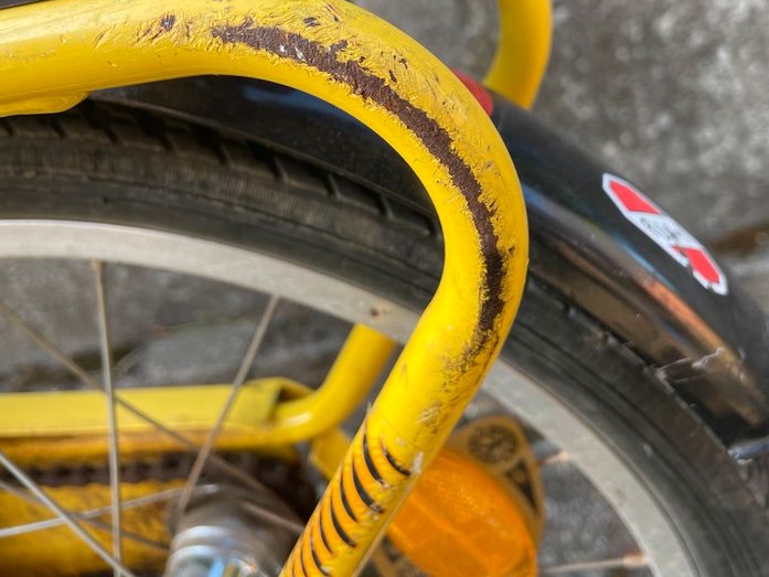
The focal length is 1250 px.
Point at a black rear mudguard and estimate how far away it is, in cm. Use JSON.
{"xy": [562, 249], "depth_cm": 40.6}
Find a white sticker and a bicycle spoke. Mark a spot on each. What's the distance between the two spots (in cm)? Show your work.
White sticker: pixel (665, 233), depth ≈ 43.2 cm
Bicycle spoke: pixel (110, 410), depth ≈ 45.7 cm
Offset across the image ≈ 21.0 cm
Depth offset = 45.7 − 43.2 = 2.5 cm
Straight-line distance = √(offset across the image² + depth offset²) = √(21.0² + 2.5²) = 21.1 cm
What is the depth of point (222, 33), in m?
0.323
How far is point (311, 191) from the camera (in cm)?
39.9
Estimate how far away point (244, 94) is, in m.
0.392
